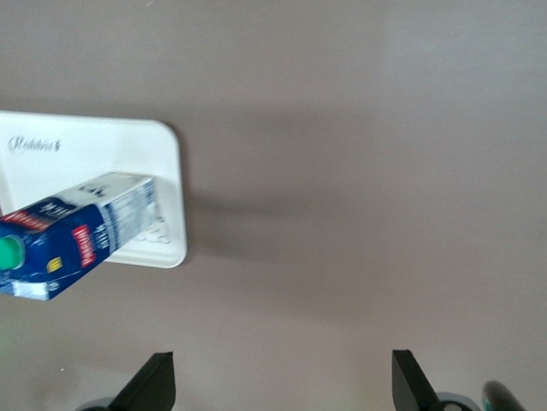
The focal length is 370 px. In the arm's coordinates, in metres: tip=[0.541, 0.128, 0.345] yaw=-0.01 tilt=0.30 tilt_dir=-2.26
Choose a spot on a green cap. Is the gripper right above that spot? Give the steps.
Green cap: pixel (11, 251)
Where the gripper would land: (347, 178)
Offset right in the image ≈ -0.306 m
Offset up in the image ≈ -0.034 m
Image right, in the arm's axes = (cos(yaw), sin(yaw)) = (cos(-0.01), sin(-0.01)) = (1.000, -0.010)
Image up, in the arm's axes = (-sin(yaw), cos(yaw)) = (0.010, 1.000)
Move = offset right × image right + offset up × image up = -0.306 × (1.000, -0.010) + (-0.034) × (0.010, 1.000) = (-0.306, -0.031) m
Target = tip + move = (0.541, 0.128) + (-0.306, -0.031) = (0.235, 0.097) m
Distance to move = √((-0.306)² + (-0.031)²) = 0.308 m
Lined up (within 0.02 m)? 0.308 ≥ 0.02, so no
